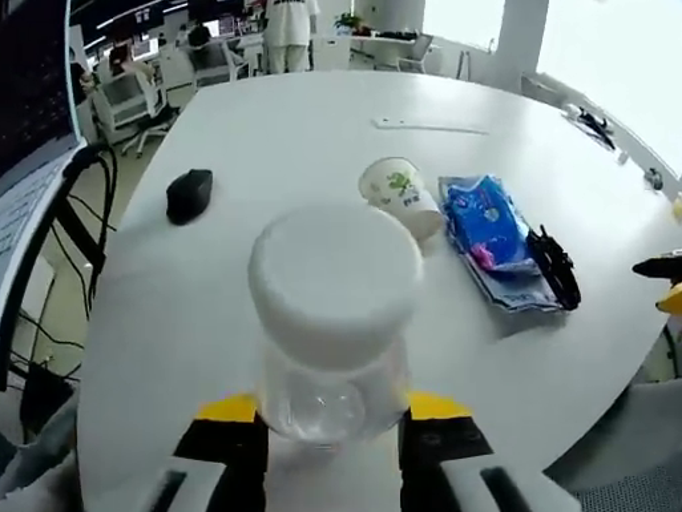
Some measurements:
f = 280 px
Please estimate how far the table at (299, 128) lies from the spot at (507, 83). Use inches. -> approx 69.2 in
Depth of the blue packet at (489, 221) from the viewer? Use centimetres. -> Depth: 29.3 cm.
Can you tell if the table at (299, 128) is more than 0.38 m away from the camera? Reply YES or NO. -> YES
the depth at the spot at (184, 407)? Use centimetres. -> I'd estimate 17.3 cm.
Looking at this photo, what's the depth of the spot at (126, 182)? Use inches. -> It's roughly 68.3 in from the lens.
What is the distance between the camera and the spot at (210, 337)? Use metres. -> 0.216 m or so.
